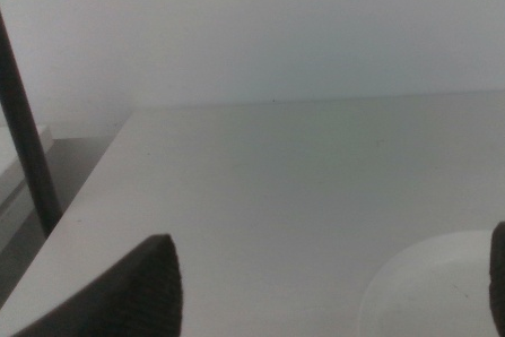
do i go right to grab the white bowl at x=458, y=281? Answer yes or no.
Yes
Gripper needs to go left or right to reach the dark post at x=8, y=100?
The dark post at x=8, y=100? left.
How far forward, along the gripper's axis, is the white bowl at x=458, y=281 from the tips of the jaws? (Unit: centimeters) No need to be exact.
About 18 cm.
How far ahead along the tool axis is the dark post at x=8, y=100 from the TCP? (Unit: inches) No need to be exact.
Looks like 11 in.
